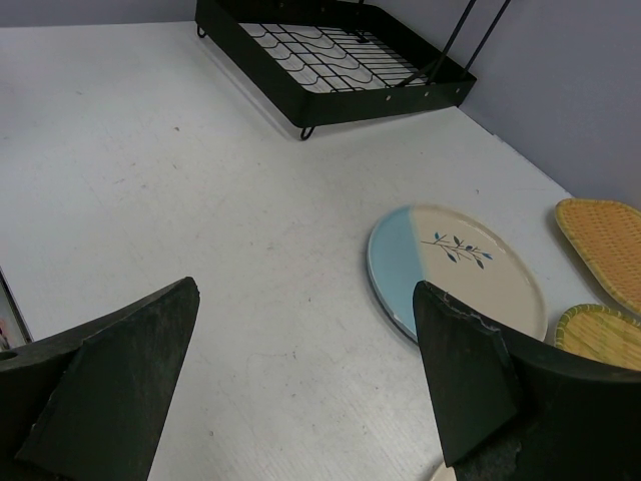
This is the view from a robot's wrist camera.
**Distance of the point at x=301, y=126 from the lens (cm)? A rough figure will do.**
49 centimetres

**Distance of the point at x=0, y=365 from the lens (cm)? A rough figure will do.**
7 centimetres

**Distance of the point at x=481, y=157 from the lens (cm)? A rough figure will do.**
62 centimetres

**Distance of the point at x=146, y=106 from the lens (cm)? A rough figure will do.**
47 centimetres

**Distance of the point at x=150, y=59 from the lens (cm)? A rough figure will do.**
54 centimetres

